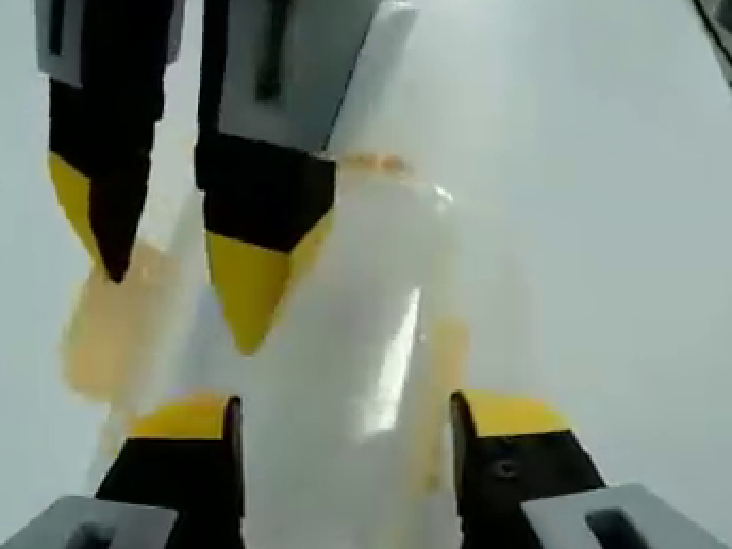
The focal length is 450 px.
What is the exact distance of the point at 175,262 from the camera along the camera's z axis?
0.789 feet

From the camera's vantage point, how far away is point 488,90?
27.8cm

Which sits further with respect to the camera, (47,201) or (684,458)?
(47,201)

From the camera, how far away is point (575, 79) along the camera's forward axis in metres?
0.280

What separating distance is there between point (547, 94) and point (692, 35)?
21.2cm

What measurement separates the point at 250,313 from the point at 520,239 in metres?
0.171

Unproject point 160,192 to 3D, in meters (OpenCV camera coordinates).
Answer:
(-0.129, -0.048, 0.260)

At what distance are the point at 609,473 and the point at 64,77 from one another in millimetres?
263

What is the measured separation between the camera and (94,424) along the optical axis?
0.674ft

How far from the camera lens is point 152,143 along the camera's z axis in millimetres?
118

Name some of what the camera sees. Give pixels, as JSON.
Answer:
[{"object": "clear plastic food container", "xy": [352, 377]}]

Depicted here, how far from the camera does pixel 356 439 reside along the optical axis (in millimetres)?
202

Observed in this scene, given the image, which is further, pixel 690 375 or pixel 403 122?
pixel 403 122

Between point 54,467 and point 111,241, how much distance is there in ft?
0.563

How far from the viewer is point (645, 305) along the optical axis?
21.6cm

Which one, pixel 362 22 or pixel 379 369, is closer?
pixel 362 22

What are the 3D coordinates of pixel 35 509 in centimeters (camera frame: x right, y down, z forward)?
(-18.4, 14.9, 18.3)

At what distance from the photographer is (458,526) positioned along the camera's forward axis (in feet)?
0.600
